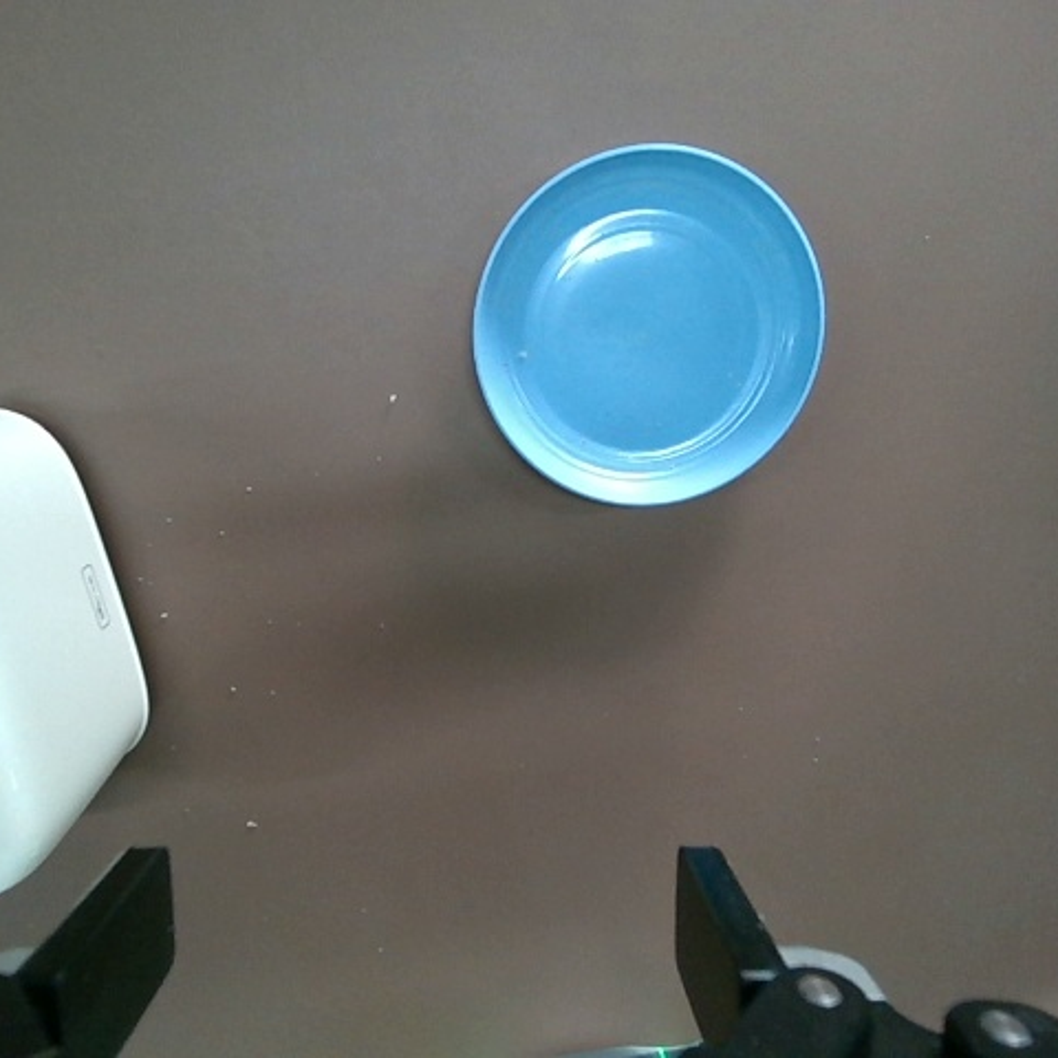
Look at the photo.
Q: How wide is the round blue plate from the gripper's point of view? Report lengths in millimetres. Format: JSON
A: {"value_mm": 195}
